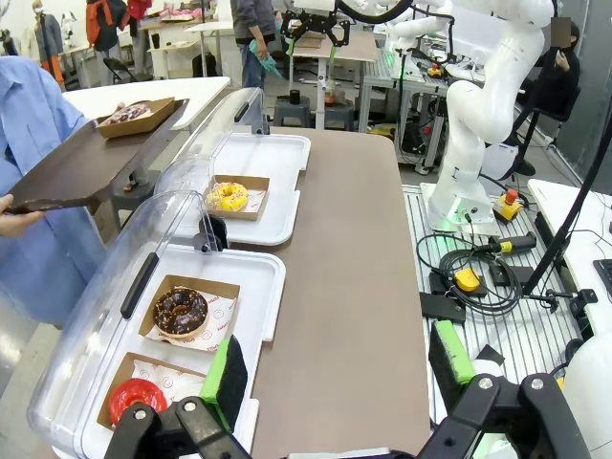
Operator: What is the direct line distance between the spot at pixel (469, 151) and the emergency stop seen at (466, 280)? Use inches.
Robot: 13.5
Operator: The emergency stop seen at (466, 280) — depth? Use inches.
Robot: 30.9
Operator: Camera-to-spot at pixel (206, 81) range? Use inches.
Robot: 59.1
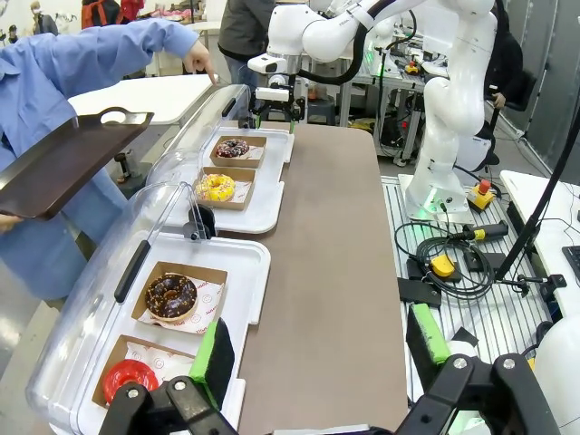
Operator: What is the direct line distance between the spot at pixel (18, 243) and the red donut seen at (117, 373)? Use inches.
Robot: 12.5
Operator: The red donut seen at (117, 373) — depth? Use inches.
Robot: 16.0
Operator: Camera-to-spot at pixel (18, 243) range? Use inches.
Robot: 18.3
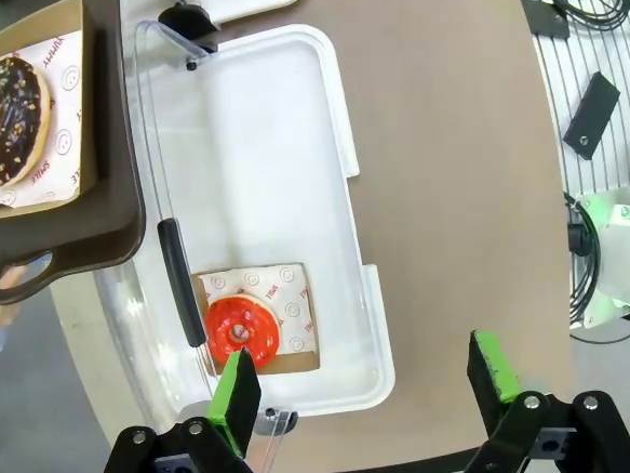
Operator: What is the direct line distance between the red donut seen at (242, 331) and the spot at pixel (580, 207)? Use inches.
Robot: 21.3
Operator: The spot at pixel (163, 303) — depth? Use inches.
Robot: 18.2
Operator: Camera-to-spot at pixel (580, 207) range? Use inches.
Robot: 20.8
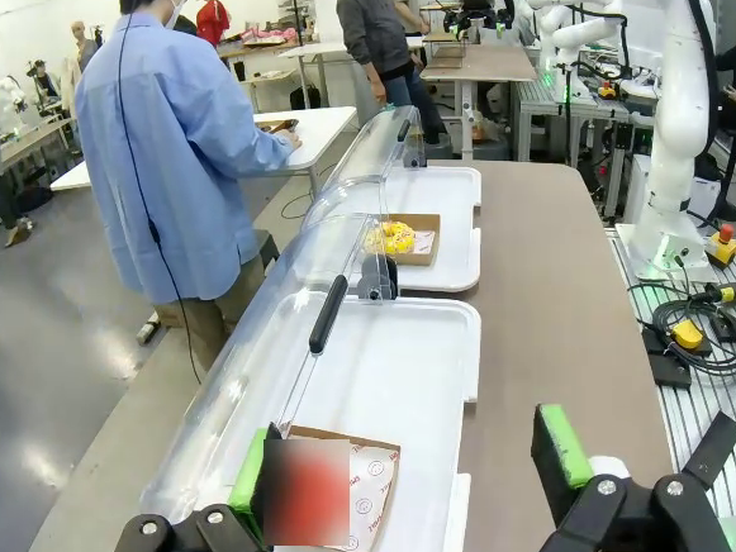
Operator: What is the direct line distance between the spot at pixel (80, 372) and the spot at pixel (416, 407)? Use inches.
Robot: 78.3
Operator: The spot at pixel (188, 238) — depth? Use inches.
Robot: 36.0
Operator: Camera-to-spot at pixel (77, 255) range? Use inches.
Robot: 109.6
